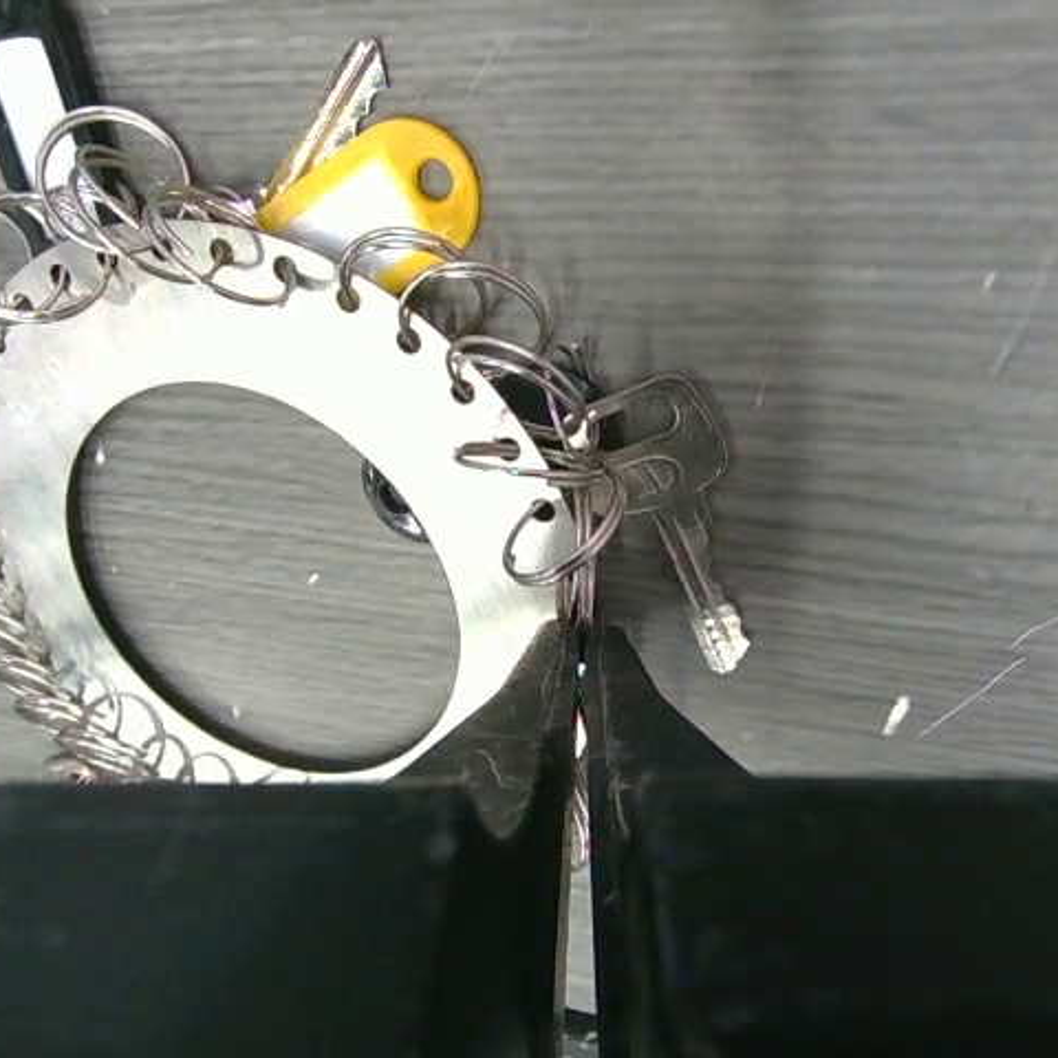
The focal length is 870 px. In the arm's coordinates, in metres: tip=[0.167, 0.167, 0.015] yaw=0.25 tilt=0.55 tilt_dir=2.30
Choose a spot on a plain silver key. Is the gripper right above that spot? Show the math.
Plain silver key: pixel (358, 78)
Spot straight below the gripper: (592, 624)
Error right in the image: about -0.034 m
Error up in the image: about 0.087 m
Image right, in the arm's axes = (cos(yaw), sin(yaw)) = (cos(0.25), sin(0.25)) = (0.969, 0.247)
Image up, in the arm's axes = (-sin(yaw), cos(yaw)) = (-0.247, 0.969)
Move = error right * image right + error up * image up = -0.034 * (0.969, 0.247) + 0.087 * (-0.247, 0.969) = (-0.054, 0.076) m
Target = tip + move = (0.167, 0.167) + (-0.054, 0.076) = (0.113, 0.243) m
Distance to move = sqrt((-0.054)^2 + 0.076^2) = 0.093 m
Lined up (within 0.02 m)? 0.093 >= 0.02, so no
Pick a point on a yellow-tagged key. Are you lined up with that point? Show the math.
Yellow-tagged key: pixel (378, 181)
Spot straight below the gripper: (592, 624)
Error right in the image: about -0.032 m
Error up in the image: about 0.073 m
Image right, in the arm's axes = (cos(yaw), sin(yaw)) = (cos(0.25), sin(0.25)) = (0.969, 0.247)
Image up, in the arm's axes = (-sin(yaw), cos(yaw)) = (-0.247, 0.969)
Move = error right * image right + error up * image up = -0.032 * (0.969, 0.247) + 0.073 * (-0.247, 0.969) = (-0.049, 0.063) m
Target = tip + move = (0.167, 0.167) + (-0.049, 0.063) = (0.118, 0.230) m
Distance to move = sqrt((-0.049)^2 + 0.063^2) = 0.080 m
Lined up (within 0.02 m)? 0.080 >= 0.02, so no
